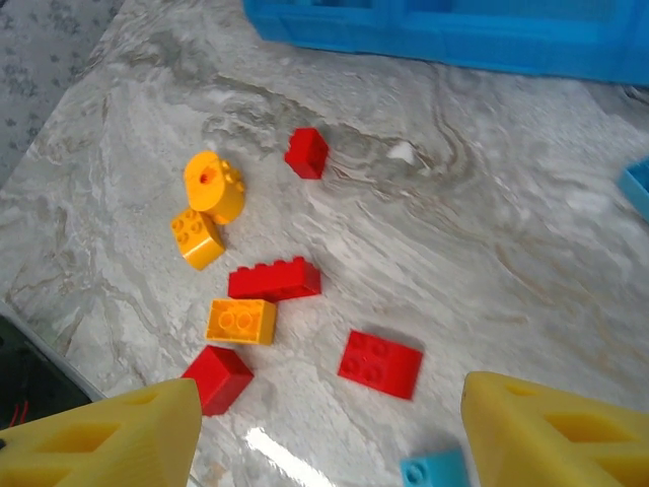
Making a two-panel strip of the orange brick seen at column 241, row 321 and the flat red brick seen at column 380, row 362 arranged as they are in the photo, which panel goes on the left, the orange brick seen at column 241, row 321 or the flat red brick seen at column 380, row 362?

The orange brick

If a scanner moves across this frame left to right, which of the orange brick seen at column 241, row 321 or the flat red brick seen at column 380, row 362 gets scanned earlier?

The orange brick

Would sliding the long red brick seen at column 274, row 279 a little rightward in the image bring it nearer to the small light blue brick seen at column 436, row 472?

Yes

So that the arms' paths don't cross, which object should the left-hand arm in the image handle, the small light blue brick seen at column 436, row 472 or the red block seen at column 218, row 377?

The red block

